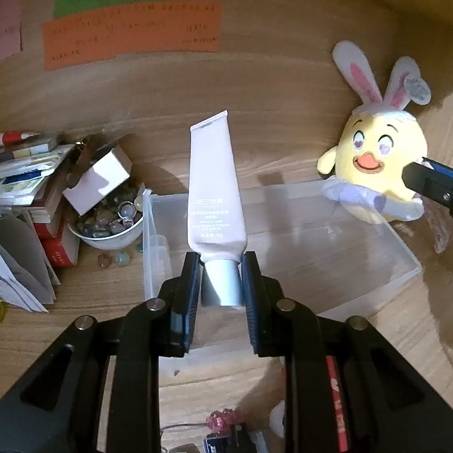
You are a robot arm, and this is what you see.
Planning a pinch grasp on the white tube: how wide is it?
I'd say 31 millimetres.

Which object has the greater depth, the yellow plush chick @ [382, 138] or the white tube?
The farther one is the yellow plush chick.

